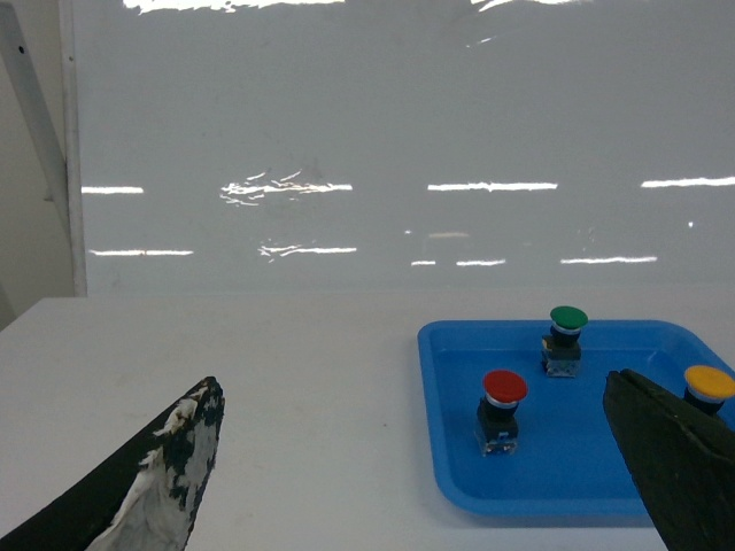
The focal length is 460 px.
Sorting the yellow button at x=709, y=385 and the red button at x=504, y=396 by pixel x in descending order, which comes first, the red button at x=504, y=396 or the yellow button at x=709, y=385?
The yellow button.
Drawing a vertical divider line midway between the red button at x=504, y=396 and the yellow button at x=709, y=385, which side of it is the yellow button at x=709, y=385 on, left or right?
Right.
